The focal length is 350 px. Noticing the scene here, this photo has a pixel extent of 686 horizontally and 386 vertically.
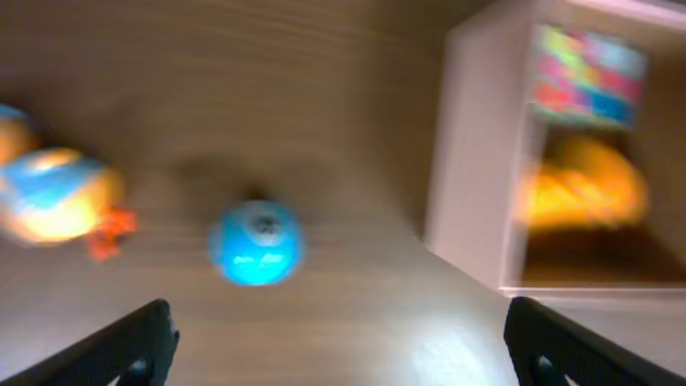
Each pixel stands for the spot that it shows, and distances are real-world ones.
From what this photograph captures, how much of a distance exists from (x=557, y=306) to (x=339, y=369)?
230 millimetres

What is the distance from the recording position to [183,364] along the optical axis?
0.276 meters

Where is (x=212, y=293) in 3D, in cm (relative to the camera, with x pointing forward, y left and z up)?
(27.6, 10.5, -7.9)

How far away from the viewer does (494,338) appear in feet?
1.106

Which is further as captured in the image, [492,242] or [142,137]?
[142,137]

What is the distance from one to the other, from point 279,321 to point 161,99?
0.643 feet

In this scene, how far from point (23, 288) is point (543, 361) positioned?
0.324 m

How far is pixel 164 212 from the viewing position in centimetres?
26.2

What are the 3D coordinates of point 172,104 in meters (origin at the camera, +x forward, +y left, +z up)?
(0.255, 0.127, 0.066)

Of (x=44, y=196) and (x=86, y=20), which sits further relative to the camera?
(x=86, y=20)

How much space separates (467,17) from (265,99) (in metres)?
0.187

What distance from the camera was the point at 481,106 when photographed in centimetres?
24.2

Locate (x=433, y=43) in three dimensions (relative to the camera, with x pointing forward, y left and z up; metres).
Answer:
(0.293, -0.075, 0.127)

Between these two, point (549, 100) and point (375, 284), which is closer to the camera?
point (549, 100)

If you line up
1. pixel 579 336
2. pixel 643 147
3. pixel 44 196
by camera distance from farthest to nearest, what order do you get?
pixel 643 147, pixel 44 196, pixel 579 336

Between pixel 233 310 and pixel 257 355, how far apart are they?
0.045 metres

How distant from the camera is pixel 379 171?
295 mm

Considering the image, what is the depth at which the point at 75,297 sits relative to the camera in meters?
0.255

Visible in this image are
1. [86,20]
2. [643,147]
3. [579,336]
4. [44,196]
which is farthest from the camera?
[643,147]

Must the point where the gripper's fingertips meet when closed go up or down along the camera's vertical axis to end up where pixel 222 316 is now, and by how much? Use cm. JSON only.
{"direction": "down", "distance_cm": 6.5}

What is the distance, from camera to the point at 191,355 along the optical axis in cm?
27.7

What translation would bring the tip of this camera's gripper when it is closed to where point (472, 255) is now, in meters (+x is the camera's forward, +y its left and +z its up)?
(0.144, -0.089, -0.009)

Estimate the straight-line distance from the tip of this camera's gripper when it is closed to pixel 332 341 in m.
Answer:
0.227

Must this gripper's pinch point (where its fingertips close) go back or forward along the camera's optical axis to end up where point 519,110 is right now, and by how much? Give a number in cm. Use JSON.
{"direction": "forward", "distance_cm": 10.9}

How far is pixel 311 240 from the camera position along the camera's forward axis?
28.8 centimetres

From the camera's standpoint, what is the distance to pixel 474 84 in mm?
254
